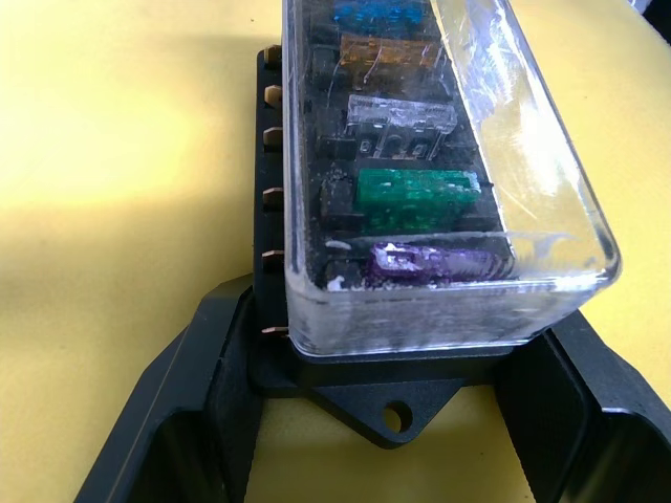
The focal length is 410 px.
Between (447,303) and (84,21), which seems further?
(84,21)

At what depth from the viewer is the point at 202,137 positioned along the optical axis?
125 millimetres

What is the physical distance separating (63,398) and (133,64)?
0.371ft

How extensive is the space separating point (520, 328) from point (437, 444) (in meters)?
0.035

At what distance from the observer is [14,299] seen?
0.307 ft

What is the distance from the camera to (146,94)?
0.441 ft

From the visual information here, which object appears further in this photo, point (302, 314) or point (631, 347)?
point (631, 347)

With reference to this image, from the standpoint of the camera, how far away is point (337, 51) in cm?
9.0

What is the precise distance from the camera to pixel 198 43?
15.1cm

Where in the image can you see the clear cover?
[461, 158]

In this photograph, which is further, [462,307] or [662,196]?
[662,196]

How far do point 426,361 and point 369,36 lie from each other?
73 millimetres

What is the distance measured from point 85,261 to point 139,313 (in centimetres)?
2.1

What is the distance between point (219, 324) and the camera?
2.67 inches

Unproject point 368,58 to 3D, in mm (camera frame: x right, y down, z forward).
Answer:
(8, -41, 90)

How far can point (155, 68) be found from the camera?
142 mm

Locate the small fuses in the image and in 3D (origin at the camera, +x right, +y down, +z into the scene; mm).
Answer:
[415, 194], at (14, -9, 71)

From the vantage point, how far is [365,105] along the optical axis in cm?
8.3

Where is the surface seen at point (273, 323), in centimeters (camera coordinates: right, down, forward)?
(-1.1, 1.4, 7.3)
